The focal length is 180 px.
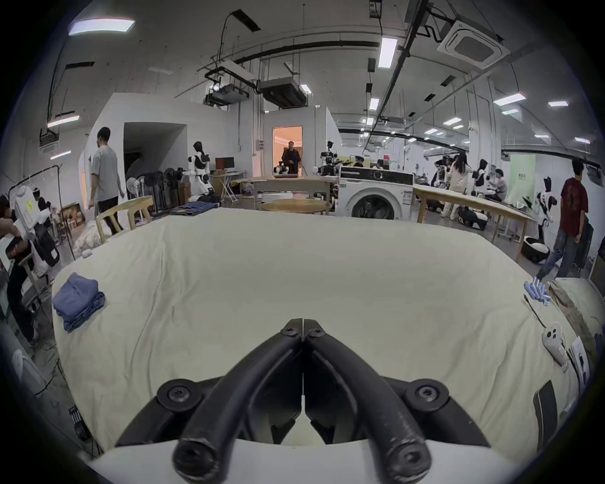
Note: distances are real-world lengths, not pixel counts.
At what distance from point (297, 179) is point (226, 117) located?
5636 mm

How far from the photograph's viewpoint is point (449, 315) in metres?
0.26

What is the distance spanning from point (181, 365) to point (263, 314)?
166mm

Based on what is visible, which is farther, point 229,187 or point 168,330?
point 229,187

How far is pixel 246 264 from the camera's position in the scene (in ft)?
1.51

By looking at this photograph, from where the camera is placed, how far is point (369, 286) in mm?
377

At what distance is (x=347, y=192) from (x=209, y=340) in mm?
1303

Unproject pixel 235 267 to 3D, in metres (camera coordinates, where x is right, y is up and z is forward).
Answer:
(-0.174, -0.067, 0.443)

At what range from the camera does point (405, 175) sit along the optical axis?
114.5cm

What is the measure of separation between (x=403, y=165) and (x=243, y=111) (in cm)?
643.4

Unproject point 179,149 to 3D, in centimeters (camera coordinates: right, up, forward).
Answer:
(-346.3, 260.1, 383.2)

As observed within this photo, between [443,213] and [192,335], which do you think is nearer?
[192,335]

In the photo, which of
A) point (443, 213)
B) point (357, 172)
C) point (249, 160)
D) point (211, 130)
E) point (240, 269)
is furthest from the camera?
point (249, 160)

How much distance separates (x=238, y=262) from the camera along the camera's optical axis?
47.2cm

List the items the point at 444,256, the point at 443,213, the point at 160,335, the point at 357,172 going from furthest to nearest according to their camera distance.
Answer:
1. the point at 443,213
2. the point at 357,172
3. the point at 444,256
4. the point at 160,335

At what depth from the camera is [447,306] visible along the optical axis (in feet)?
0.94

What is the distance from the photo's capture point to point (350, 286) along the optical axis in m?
0.38

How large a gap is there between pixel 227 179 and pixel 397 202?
4.65m

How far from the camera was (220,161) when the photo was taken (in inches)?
181.57

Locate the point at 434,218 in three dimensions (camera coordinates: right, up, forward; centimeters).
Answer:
(319.3, 58.0, 354.8)

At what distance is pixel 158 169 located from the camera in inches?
165.02

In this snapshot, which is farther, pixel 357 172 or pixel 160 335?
pixel 357 172

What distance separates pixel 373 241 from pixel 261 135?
261.13 inches
